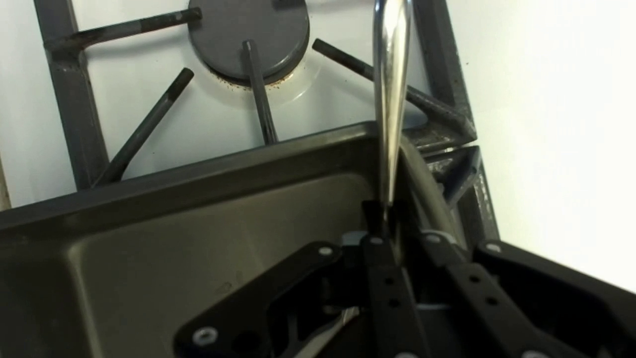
Less than 10 cm between the lens and pixel (537, 184)? Yes or no? Answer: no
please estimate depth for pixel (453, 89)
[cm] Tell me briefly. Answer: 24 cm or so.
Say the depth of pixel (161, 109). [cm] Tell me briefly. Answer: The depth is 22 cm.
I need to know which of pixel (560, 189) and pixel (109, 328) is farther from the camera. Tell me briefly. Answer: Pixel (560, 189) is deeper.
What distance separates pixel (398, 158) from the camera (cm)? Tell me briefly. Answer: It's about 16 cm away.
what is distance of pixel (196, 295) to the camera
[cm] Tell me briefly. Answer: 21 cm, roughly.
